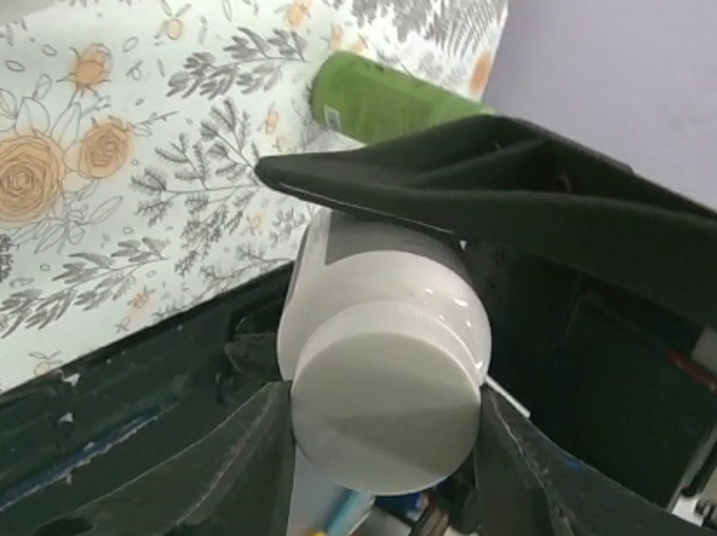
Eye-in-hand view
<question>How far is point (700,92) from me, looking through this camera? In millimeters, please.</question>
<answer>614 mm.</answer>
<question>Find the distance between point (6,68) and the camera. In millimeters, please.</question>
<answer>266 mm.</answer>
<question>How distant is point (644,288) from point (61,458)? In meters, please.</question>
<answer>0.349 m.</answer>
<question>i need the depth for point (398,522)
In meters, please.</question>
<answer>2.598 m.</answer>
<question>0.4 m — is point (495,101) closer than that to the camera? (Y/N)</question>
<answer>N.</answer>
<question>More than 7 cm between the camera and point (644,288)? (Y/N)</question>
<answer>Y.</answer>
